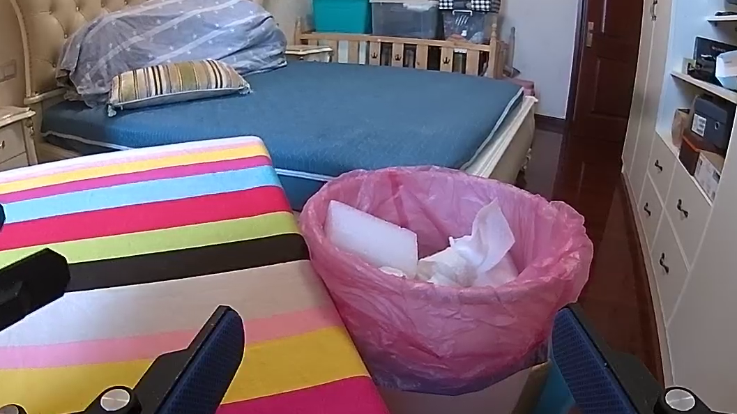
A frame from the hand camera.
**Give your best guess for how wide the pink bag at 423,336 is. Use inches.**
Somewhere near 7.6 inches.

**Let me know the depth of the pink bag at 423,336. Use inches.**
That's 10.2 inches.

